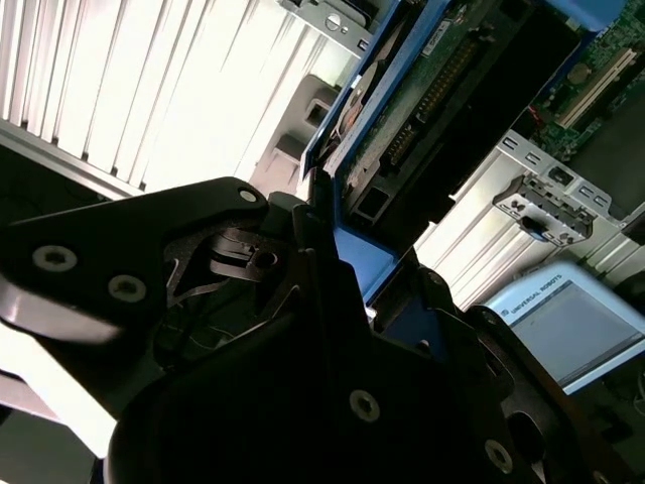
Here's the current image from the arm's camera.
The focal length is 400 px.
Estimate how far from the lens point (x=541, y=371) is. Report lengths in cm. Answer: about 10.8 cm
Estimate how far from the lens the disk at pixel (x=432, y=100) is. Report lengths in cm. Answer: about 11.8 cm
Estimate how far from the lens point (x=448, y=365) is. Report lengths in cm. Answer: about 9.0 cm
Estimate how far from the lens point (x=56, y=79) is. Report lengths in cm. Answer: about 46.5 cm
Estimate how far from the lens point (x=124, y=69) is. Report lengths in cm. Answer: about 45.3 cm
